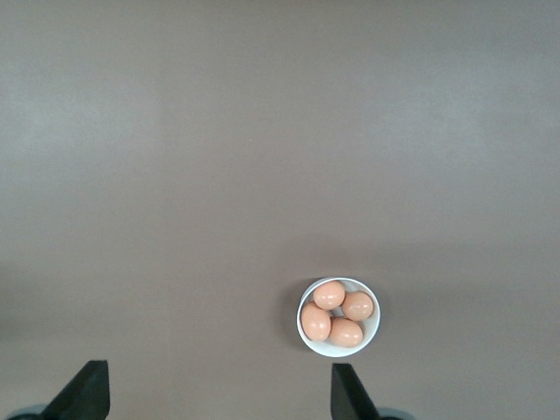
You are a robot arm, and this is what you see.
the top egg near 330,294 approach-axis distance ahead of gripper:
35.4 cm
the top egg near 330,294 left-right offset from the fingertips:
right: 12.7 cm
